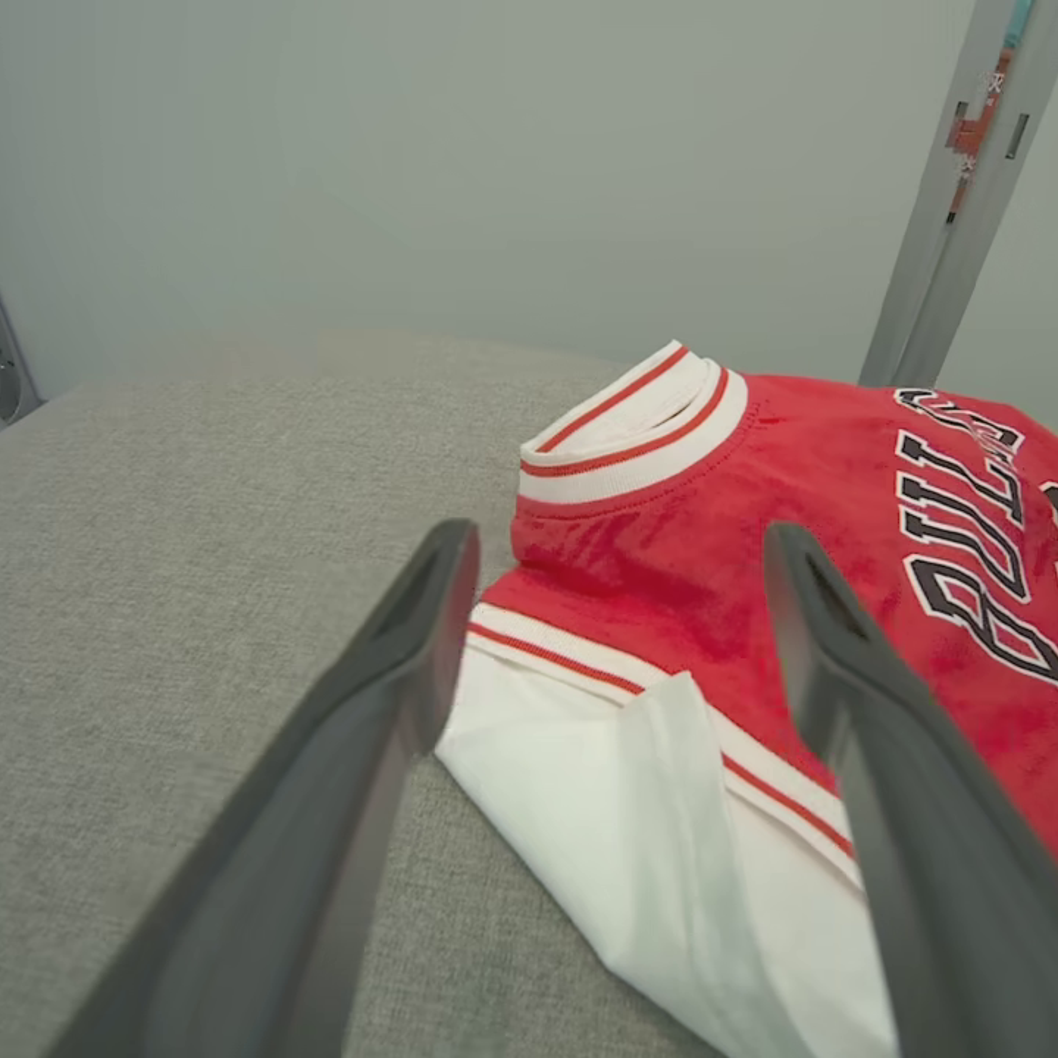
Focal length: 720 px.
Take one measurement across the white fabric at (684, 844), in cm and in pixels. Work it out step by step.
Physical span ≈ 5.3 cm
Edge pixels: (579, 929), (748, 793)
Span in pixels = √((748 − 579)² + (929 − 793)²) = 217 px
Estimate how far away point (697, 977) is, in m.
0.146
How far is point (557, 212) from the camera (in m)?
0.658
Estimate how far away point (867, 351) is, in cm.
69.3
